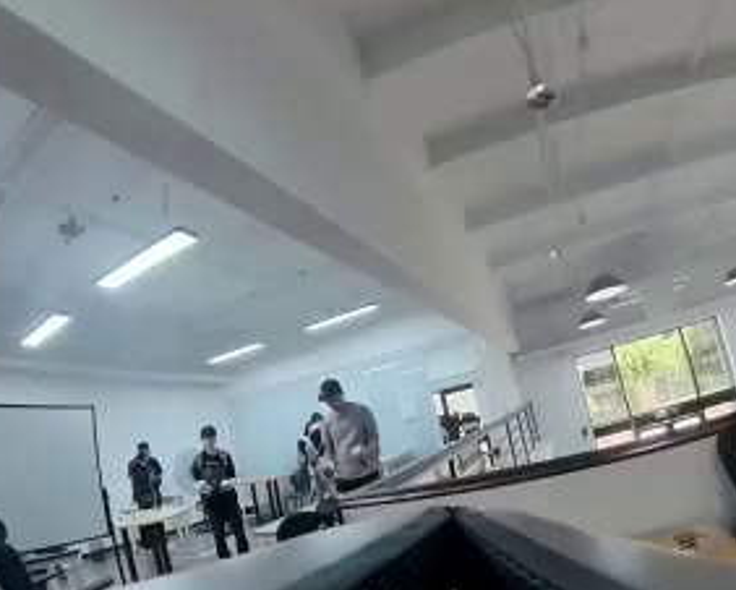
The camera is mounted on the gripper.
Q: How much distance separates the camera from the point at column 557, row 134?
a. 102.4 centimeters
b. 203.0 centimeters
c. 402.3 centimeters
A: c. 402.3 centimeters
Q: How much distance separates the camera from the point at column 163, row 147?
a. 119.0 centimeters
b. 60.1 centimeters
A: a. 119.0 centimeters
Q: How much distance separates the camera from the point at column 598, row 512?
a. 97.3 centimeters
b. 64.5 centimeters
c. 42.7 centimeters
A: a. 97.3 centimeters
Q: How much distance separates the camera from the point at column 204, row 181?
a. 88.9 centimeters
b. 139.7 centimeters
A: b. 139.7 centimeters
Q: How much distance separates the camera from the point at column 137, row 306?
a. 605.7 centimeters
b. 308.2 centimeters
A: a. 605.7 centimeters
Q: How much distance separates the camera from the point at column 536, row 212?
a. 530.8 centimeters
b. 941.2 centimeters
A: a. 530.8 centimeters
